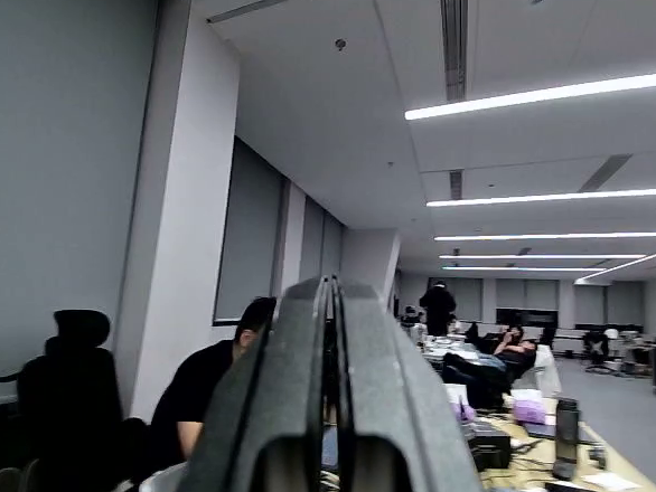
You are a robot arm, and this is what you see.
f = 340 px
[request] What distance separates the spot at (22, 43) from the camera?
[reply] 1327 millimeters
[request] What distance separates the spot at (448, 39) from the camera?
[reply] 2008 millimeters
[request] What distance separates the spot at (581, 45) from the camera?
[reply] 1971 millimeters
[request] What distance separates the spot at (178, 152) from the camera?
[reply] 1787 millimeters
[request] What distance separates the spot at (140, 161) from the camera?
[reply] 1798 millimeters
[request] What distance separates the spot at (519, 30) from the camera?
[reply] 1930 millimeters
